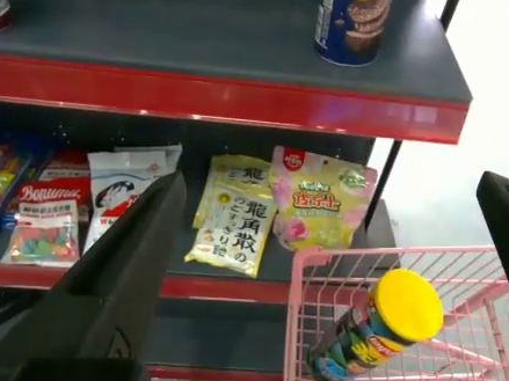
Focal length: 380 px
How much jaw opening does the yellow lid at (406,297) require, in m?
0.068 metres

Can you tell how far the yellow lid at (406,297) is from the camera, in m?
0.365 metres

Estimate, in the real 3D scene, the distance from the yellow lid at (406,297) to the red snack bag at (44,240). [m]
0.636 metres

